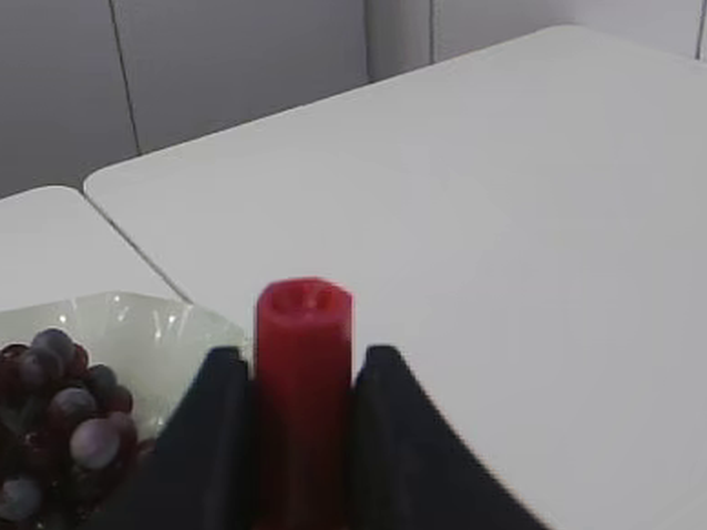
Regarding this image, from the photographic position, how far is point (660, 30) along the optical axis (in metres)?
0.961

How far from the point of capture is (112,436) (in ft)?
1.172

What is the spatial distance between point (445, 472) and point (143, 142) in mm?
1168

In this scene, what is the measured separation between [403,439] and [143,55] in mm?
1127

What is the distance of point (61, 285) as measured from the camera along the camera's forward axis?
2.027ft

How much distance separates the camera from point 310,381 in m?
0.107

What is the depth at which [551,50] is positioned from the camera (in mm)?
978

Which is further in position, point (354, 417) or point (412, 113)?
point (412, 113)

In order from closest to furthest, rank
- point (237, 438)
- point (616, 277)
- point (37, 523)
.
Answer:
point (237, 438) < point (37, 523) < point (616, 277)

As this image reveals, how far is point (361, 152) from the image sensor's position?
781 millimetres

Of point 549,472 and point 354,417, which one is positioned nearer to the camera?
point 354,417

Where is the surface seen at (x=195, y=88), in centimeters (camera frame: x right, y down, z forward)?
(-21.9, -24.5, 121.7)

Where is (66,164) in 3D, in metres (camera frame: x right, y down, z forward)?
(-0.373, -0.130, 1.142)

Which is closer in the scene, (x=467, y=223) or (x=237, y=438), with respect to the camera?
(x=237, y=438)

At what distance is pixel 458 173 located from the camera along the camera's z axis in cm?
73.5

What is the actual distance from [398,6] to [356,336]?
0.877 m

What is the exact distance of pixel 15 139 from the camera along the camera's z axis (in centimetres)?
108.4

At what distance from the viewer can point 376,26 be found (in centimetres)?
139.8

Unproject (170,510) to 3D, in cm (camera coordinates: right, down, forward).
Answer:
(-1.6, 2.2, 8.0)

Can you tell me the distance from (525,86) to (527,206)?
248 millimetres

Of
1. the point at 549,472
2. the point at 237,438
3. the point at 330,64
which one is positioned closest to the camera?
the point at 237,438

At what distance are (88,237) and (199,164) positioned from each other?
0.139 m

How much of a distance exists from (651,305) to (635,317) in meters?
0.018
